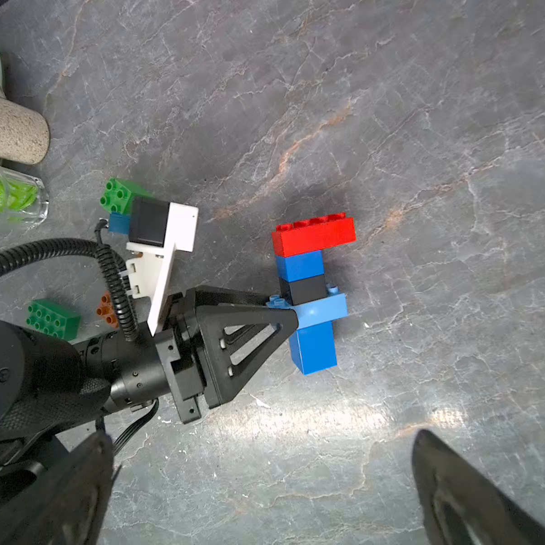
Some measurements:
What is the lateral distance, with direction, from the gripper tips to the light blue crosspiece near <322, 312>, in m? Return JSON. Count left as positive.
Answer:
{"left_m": -0.048}
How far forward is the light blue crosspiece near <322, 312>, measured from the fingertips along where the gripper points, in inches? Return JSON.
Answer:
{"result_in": 6.0}
